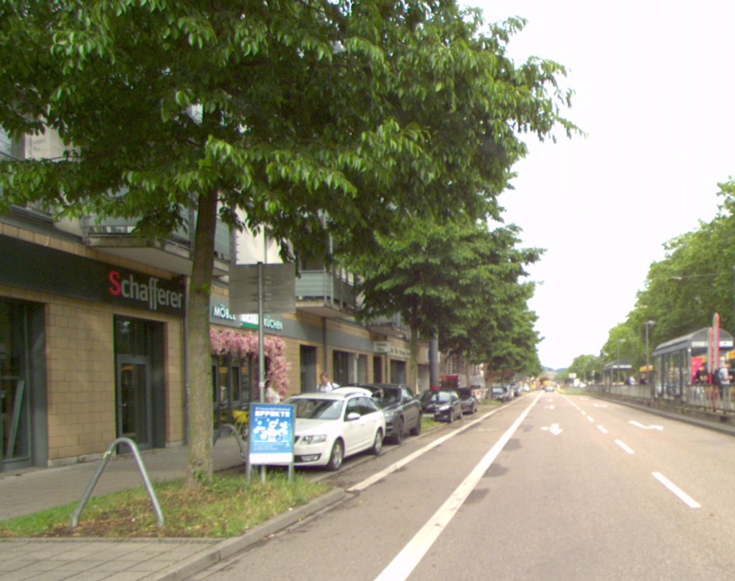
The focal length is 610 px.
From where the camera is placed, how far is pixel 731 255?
4018 centimetres

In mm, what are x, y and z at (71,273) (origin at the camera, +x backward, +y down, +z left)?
(-13410, -163, 5042)

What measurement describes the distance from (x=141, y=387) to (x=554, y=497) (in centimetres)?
1064

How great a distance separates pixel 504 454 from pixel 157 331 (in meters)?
8.61

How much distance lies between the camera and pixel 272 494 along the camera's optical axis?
906 centimetres

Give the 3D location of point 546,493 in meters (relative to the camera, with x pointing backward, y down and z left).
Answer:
(-8.79, 3.06, -2.70)

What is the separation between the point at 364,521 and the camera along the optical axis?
8.03 meters

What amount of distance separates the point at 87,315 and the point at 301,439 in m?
5.10

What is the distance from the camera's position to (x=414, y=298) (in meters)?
24.0

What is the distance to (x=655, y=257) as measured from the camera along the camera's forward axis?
56787mm

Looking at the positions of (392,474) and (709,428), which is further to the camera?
(709,428)

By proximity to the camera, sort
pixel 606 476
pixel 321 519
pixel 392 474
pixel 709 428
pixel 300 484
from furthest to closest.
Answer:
pixel 709 428 → pixel 392 474 → pixel 300 484 → pixel 606 476 → pixel 321 519

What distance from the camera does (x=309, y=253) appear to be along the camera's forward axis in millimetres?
9538

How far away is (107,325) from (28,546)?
7.67 meters

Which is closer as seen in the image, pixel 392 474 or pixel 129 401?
pixel 392 474

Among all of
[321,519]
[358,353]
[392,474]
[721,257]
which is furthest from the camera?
[721,257]

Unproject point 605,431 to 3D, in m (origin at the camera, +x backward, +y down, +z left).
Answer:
(-18.82, 4.51, -7.85)

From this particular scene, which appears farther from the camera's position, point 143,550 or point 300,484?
point 300,484

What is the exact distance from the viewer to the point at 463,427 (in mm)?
24214

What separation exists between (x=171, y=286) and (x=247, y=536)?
33.4ft

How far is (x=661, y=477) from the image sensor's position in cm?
935

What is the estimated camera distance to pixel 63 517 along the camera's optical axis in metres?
8.65

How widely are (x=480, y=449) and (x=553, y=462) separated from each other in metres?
3.71
